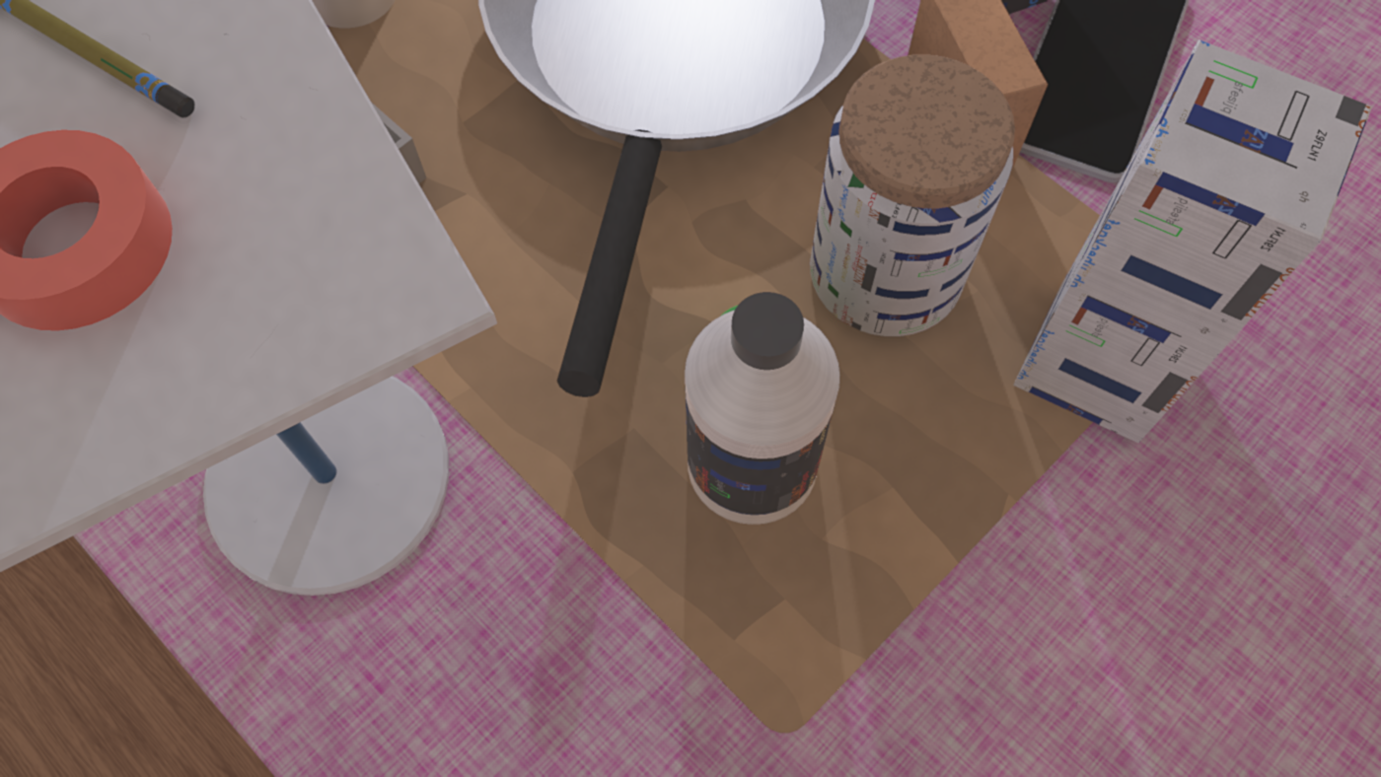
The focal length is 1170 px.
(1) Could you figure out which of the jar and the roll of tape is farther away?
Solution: The jar
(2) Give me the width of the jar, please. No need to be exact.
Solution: 3 inches
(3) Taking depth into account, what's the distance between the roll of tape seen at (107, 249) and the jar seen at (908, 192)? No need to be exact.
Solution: 13 inches
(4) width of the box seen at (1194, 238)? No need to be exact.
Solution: 3 inches
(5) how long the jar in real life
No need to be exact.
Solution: 6 inches
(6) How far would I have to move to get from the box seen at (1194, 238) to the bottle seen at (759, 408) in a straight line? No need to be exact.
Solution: 7 inches
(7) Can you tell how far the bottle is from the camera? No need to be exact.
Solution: 20 inches
